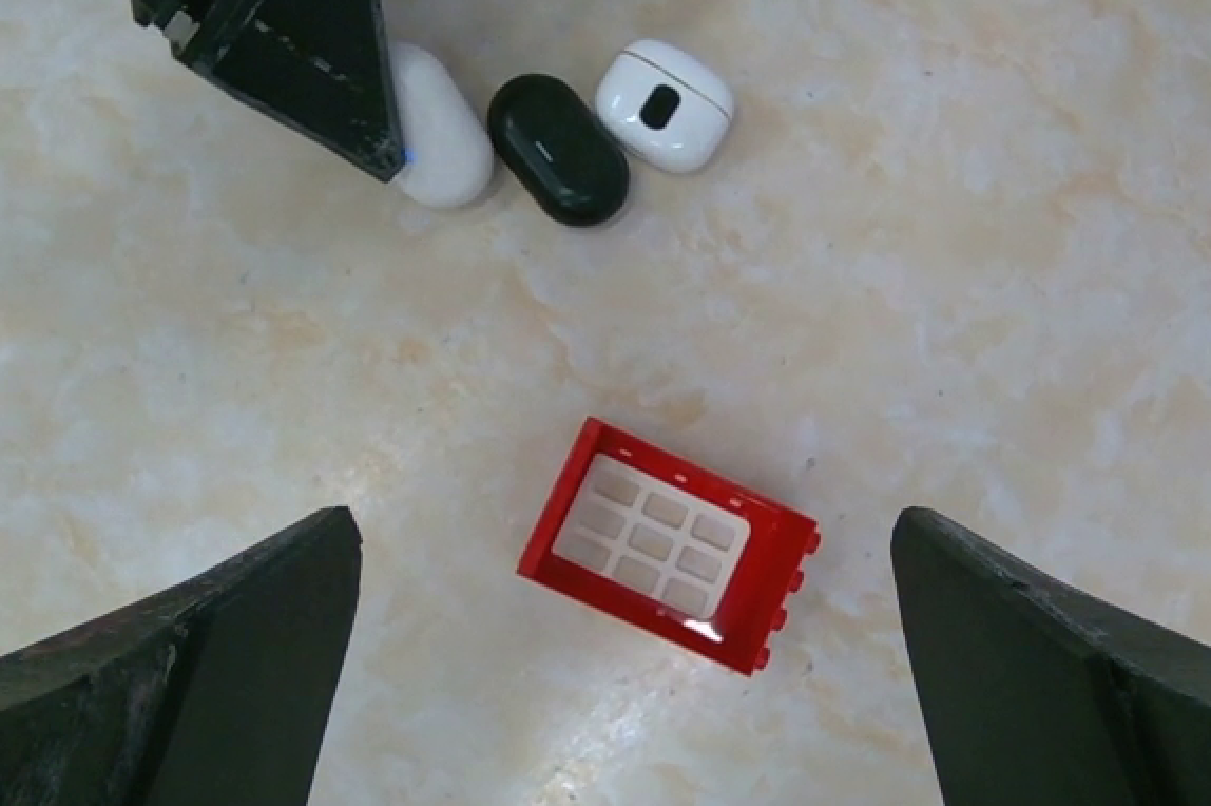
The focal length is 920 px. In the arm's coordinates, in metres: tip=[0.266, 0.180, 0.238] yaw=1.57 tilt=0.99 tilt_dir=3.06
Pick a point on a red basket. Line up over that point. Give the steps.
Red basket: pixel (545, 528)
Where the gripper would land: (569, 513)
Offset right in the picture: about -0.009 m
Offset up in the picture: about -0.005 m
Picture right, in the arm's axes = (cos(yaw), sin(yaw)) = (cos(1.57), sin(1.57)) = (0.001, 1.000)
Picture up, in the arm's axes = (-sin(yaw), cos(yaw)) = (-1.000, 0.001)
Move = offset right * picture right + offset up * picture up = -0.009 * (0.001, 1.000) + (-0.005) * (-1.000, 0.001) = (0.005, -0.009) m
Goal = tip + move = (0.266, 0.180) + (0.005, -0.009) = (0.271, 0.171) m
Length of the move = sqrt(0.005^2 + (-0.009)^2) = 0.010 m
Lined up before the move (within 0.02 m)? 0.010 < 0.02, so yes
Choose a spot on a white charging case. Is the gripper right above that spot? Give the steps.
White charging case: pixel (665, 104)
Where the gripper would land: (569, 513)
Offset right in the picture: about 0.036 m
Offset up in the picture: about 0.162 m
Picture right, in the arm's axes = (cos(yaw), sin(yaw)) = (cos(1.57), sin(1.57)) = (0.001, 1.000)
Picture up, in the arm's axes = (-sin(yaw), cos(yaw)) = (-1.000, 0.001)
Move = offset right * picture right + offset up * picture up = 0.036 * (0.001, 1.000) + 0.162 * (-1.000, 0.001) = (-0.162, 0.036) m
Goal = tip + move = (0.266, 0.180) + (-0.162, 0.036) = (0.104, 0.216) m
Length of the move = sqrt((-0.162)^2 + 0.036^2) = 0.166 m
Lined up (within 0.02 m)? 0.166 >= 0.02, so no
